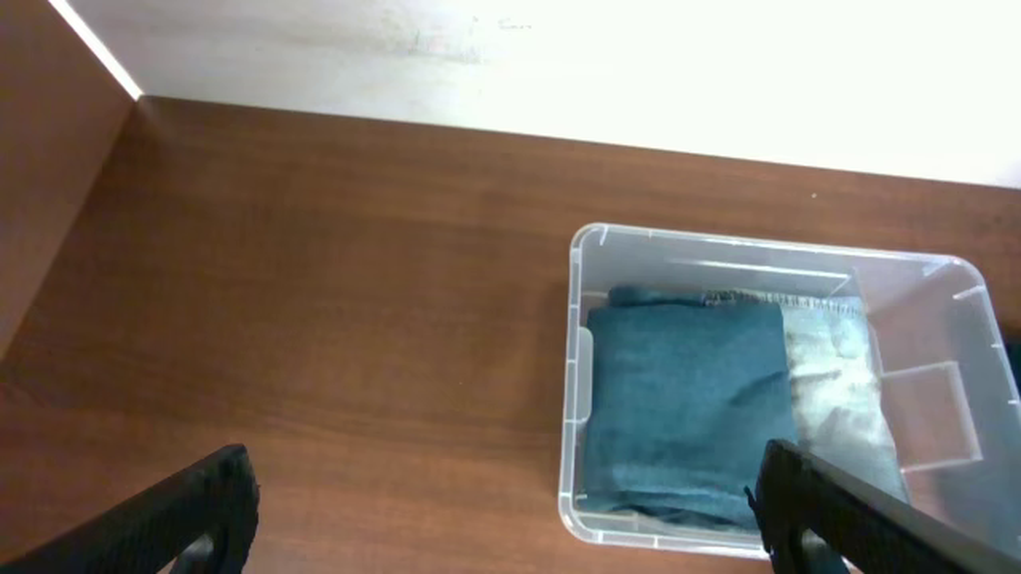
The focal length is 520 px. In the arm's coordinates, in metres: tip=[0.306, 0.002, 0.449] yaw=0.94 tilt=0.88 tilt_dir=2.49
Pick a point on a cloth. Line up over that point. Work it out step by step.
Cloth: pixel (689, 357)
Spot straight below the gripper: (494, 511)
Error right in the image ≈ 0.183 m
Error up in the image ≈ 0.136 m
Image right, in the arm's axes = (cos(yaw), sin(yaw)) = (cos(0.94), sin(0.94)) = (0.590, 0.808)
Image up, in the arm's axes = (-sin(yaw), cos(yaw)) = (-0.808, 0.590)
Move = error right × image right + error up × image up = 0.183 × (0.590, 0.808) + 0.136 × (-0.808, 0.590) = (-0.002, 0.228) m
Target = tip + move = (0.306, 0.002) + (-0.002, 0.228) = (0.304, 0.230) m
Length of the move = √((-0.002)² + 0.228²) = 0.228 m
Lined up before the move (within 0.02 m)? 0.228 ≥ 0.02, so no
